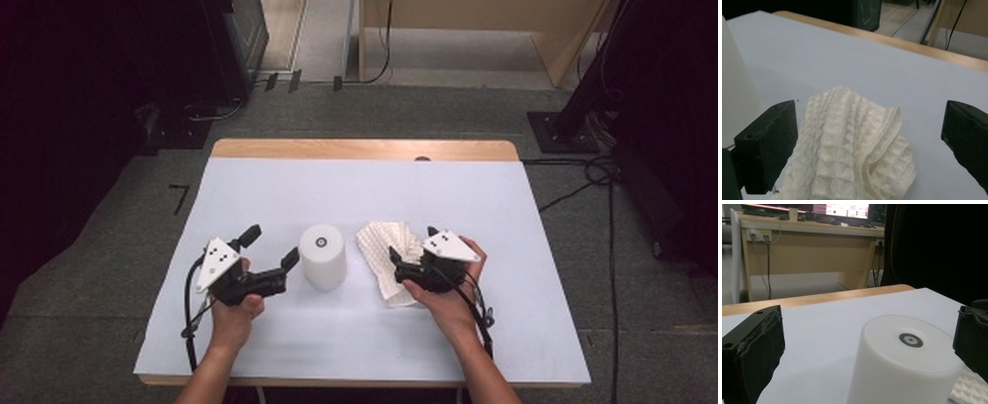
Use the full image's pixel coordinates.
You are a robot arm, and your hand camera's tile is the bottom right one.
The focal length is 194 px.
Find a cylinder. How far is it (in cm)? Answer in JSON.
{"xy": [901, 368], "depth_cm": 14.4}
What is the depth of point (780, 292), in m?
1.81
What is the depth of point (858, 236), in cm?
181.9
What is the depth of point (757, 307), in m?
0.43
